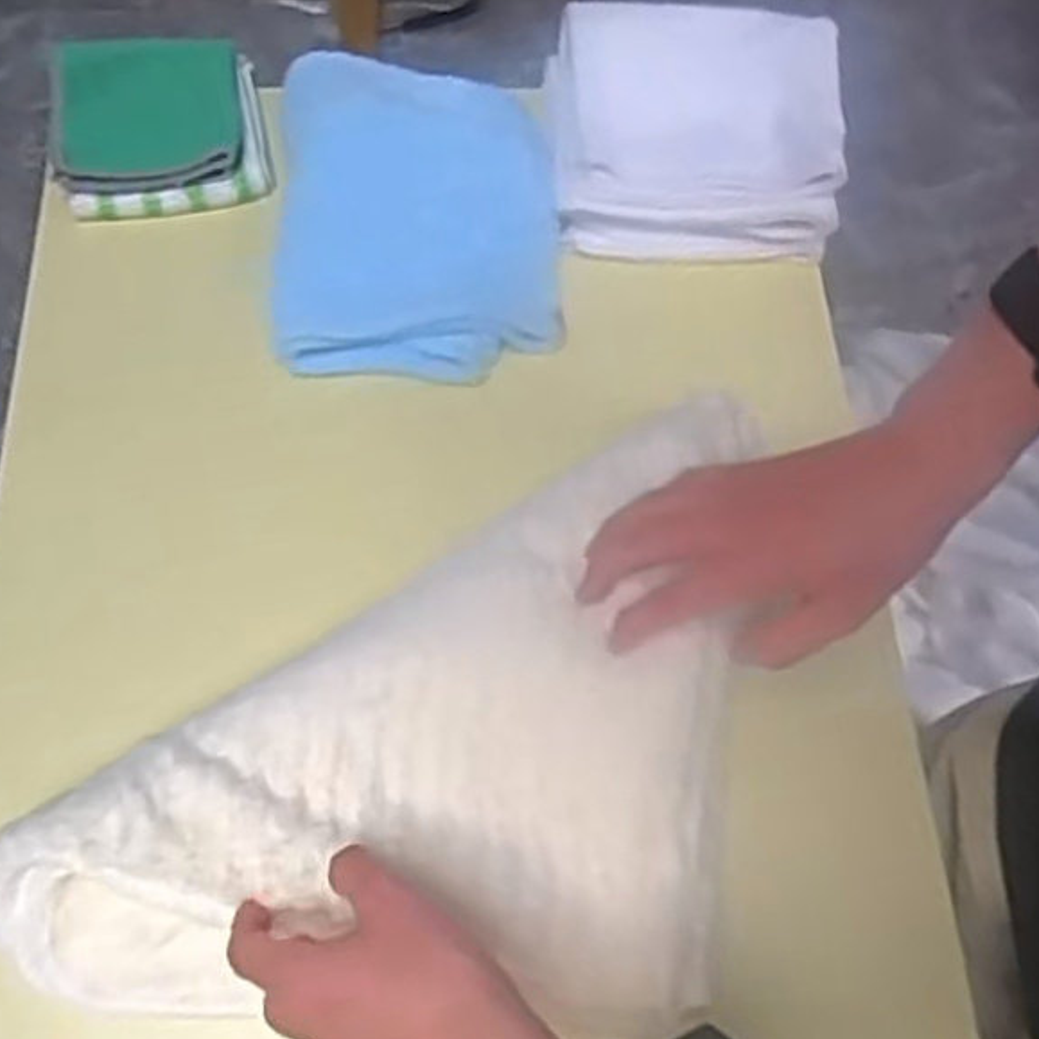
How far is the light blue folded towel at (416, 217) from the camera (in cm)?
77.3
